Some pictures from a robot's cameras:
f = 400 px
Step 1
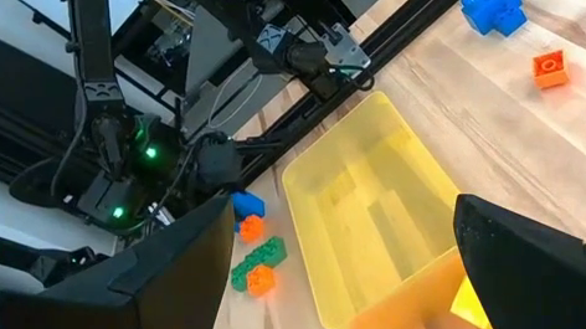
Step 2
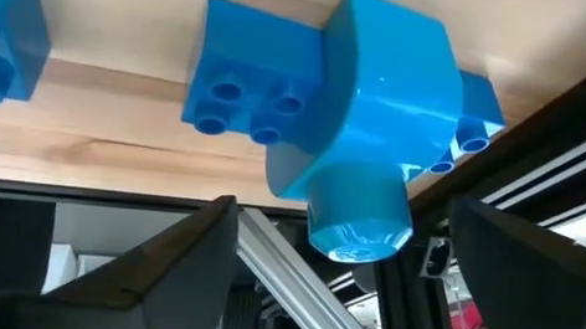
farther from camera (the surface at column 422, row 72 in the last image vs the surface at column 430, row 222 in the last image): surface at column 430, row 222 in the last image
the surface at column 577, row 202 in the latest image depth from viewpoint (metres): 0.180
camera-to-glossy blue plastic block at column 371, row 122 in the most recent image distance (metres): 0.092
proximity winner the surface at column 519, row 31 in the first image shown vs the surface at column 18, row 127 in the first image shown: surface at column 519, row 31 in the first image shown
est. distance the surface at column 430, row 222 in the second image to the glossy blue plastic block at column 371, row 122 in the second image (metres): 0.133
